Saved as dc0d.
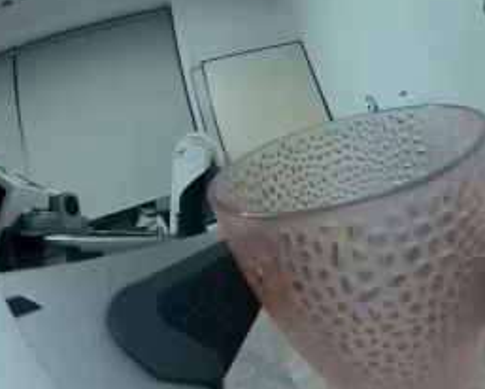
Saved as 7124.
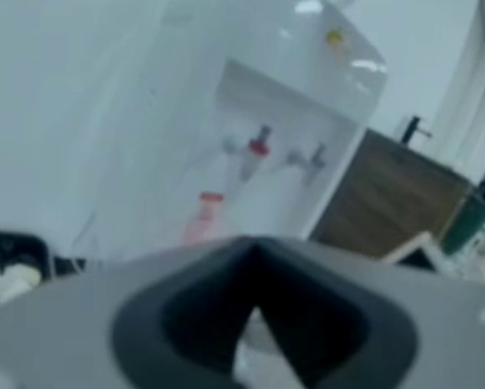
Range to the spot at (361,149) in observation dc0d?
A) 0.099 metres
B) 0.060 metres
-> A
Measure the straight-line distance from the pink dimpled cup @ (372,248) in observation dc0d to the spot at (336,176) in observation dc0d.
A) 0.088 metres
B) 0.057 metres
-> B
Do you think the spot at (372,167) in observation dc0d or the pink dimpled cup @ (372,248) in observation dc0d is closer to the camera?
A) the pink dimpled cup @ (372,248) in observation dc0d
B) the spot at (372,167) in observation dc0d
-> A
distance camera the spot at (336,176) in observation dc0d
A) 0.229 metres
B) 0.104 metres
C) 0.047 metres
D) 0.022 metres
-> B
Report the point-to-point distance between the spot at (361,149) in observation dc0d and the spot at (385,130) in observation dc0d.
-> 0.012 metres
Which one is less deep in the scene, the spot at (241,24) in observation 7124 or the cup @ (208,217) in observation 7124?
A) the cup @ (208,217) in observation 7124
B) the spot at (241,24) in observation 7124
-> B
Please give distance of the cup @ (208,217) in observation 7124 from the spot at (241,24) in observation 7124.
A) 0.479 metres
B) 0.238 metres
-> B
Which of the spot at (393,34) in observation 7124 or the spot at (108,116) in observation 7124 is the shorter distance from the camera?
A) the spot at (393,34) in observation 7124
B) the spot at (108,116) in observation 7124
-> B
